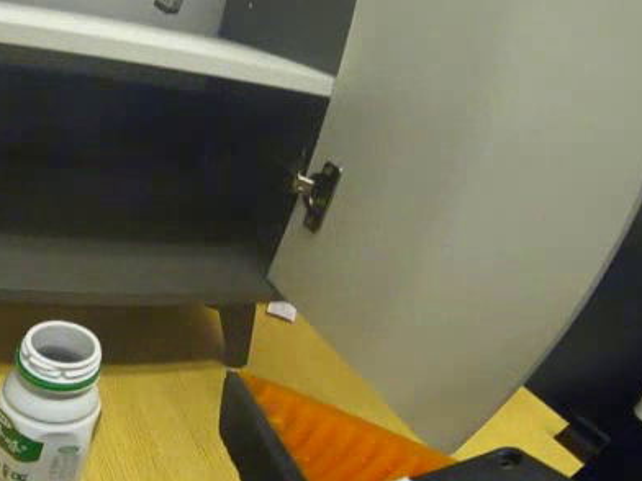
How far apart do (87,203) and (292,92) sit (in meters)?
0.226

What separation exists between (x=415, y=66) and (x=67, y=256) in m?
0.307

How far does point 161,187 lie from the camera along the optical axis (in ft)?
1.763

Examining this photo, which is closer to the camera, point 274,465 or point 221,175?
point 274,465

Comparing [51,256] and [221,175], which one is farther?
[221,175]

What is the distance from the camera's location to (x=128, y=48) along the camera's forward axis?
28.6 cm

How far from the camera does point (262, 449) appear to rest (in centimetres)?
12.7

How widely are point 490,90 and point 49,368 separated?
0.283 meters

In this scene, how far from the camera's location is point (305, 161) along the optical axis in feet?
1.410

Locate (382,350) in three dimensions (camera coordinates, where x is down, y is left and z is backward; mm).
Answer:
(87, -48, -362)

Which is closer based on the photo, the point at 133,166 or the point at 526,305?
the point at 526,305

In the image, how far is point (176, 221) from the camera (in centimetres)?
48.8

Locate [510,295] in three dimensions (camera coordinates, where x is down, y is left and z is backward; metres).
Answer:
(0.040, -0.112, -0.291)

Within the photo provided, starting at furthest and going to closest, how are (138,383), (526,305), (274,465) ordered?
(138,383), (526,305), (274,465)

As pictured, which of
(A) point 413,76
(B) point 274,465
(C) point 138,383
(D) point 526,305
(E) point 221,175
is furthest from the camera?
(E) point 221,175

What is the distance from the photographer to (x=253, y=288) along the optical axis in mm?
441

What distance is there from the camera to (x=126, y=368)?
463mm

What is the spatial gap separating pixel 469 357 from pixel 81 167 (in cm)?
43.9

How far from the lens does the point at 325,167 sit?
40.3 cm

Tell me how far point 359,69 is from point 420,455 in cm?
32.5

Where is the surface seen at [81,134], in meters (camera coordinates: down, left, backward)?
(-0.133, 0.267, -0.530)

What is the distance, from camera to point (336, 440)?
12.9cm

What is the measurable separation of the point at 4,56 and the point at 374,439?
1.707 feet
